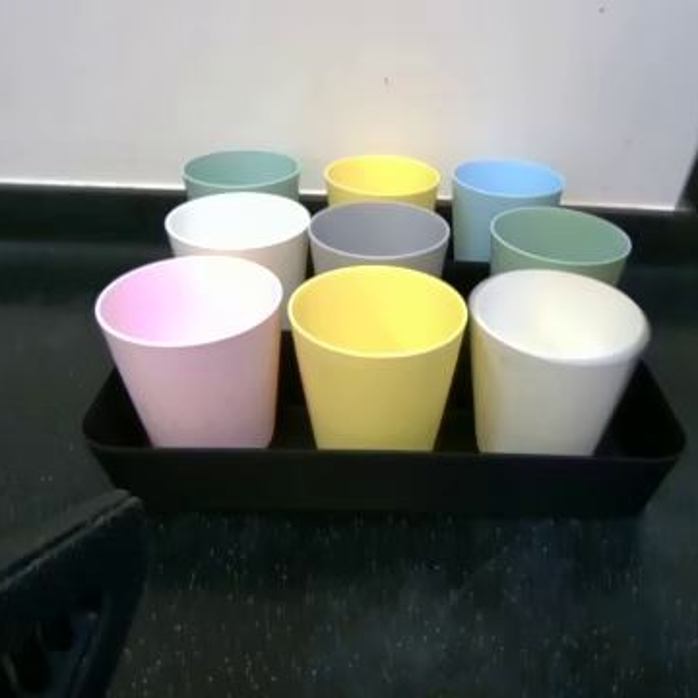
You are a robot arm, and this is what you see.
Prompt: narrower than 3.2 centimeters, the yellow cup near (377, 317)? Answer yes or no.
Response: no

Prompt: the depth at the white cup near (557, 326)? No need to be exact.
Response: Estimated at 29 centimeters.

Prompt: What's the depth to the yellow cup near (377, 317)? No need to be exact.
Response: Around 29 centimeters.

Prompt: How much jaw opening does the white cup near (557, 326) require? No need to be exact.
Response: I'd say 7 centimeters.

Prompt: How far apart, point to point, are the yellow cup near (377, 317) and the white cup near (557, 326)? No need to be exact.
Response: I get 8 centimeters.

